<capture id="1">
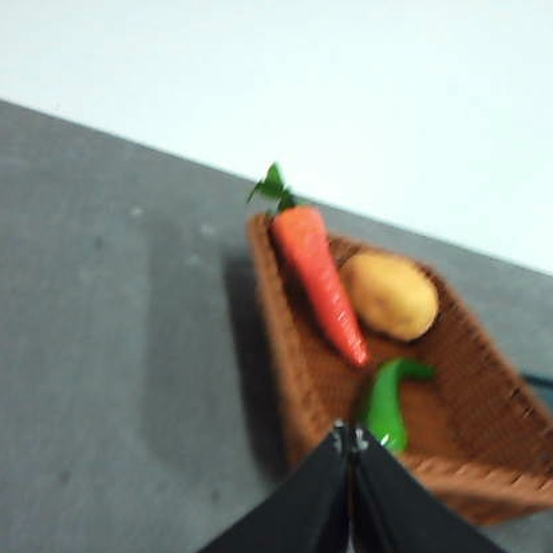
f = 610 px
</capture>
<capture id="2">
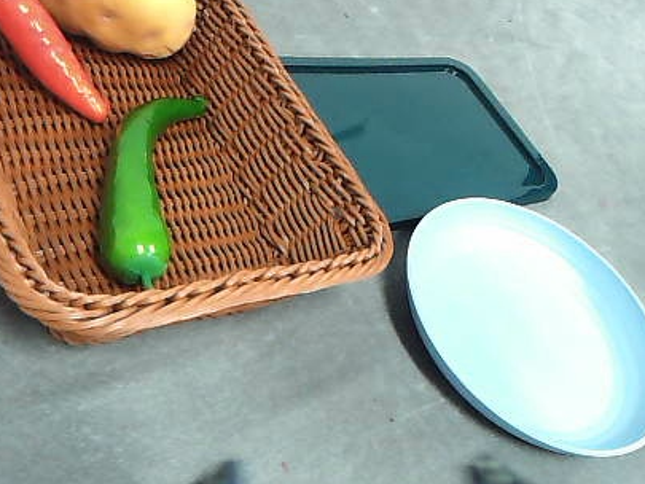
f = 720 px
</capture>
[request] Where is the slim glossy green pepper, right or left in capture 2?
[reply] Left.
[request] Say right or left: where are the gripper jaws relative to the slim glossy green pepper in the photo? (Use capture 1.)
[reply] Left.
